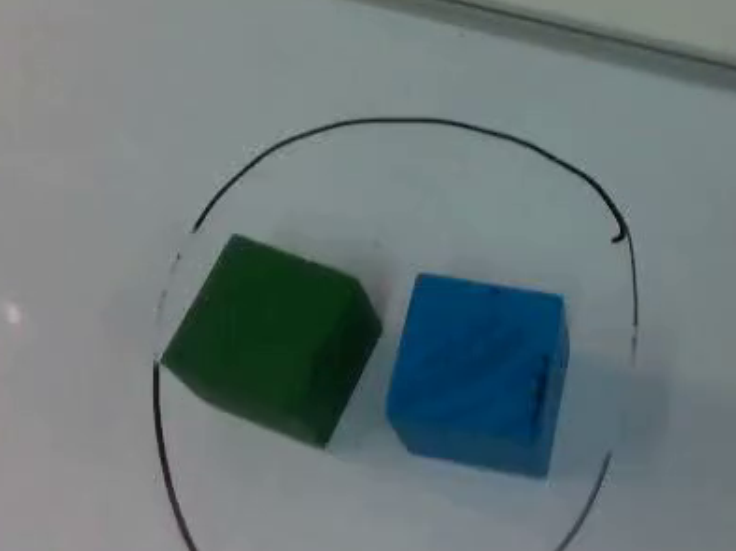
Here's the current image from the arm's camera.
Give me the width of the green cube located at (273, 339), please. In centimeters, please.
approximately 6.4 centimetres
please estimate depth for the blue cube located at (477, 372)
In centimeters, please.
approximately 35.4 centimetres
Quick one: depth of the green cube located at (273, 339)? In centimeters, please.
approximately 36.8 centimetres
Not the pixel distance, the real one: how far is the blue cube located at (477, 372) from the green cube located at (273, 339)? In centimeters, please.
approximately 6.8 centimetres
